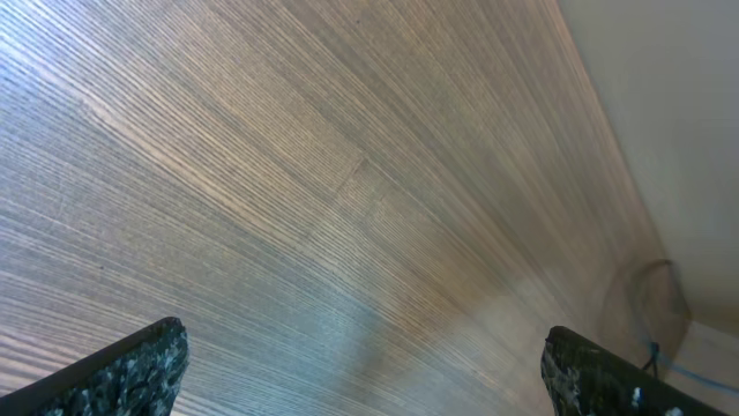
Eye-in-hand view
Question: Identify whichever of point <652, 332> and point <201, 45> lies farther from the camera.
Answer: Point <652, 332> is further.

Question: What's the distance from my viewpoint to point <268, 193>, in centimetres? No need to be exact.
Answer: About 27cm.

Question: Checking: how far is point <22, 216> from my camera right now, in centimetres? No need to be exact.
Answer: Approximately 20cm.

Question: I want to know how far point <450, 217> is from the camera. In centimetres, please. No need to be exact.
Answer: I'd say 38cm.

